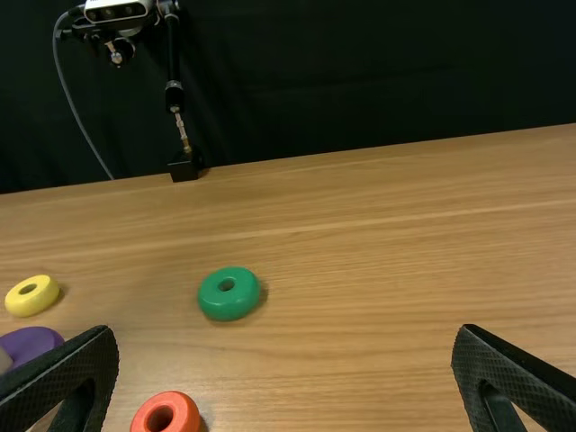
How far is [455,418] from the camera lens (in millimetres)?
212

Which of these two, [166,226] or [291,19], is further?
[291,19]

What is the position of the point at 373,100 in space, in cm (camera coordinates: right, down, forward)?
(17.2, -22.1, 65.6)

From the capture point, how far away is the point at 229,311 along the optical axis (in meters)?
0.303

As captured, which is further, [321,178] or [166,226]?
[321,178]

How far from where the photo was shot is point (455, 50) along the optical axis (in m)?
0.603

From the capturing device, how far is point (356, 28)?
23.51 inches

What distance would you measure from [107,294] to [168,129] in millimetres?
431

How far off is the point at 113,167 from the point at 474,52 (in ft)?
2.437

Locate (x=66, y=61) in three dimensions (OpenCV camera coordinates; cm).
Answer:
(-40.7, -29.4, 65.0)

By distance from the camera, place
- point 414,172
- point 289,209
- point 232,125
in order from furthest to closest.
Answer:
point 232,125
point 414,172
point 289,209

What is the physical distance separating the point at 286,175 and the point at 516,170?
1.046ft

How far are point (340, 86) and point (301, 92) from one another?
0.073 m

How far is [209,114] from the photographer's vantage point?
2.286 ft

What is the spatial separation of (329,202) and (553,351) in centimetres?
27.8

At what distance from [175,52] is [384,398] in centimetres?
60.4

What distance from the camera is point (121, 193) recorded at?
1.958 ft

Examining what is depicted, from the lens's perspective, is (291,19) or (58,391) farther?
(291,19)

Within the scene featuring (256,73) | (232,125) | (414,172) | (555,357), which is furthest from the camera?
(232,125)

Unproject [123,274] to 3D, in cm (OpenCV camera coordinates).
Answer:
(-18.1, 6.5, 39.7)

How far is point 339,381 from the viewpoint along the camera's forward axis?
0.246 metres

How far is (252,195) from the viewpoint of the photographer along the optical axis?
514 millimetres

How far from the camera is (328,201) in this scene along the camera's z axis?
0.467m
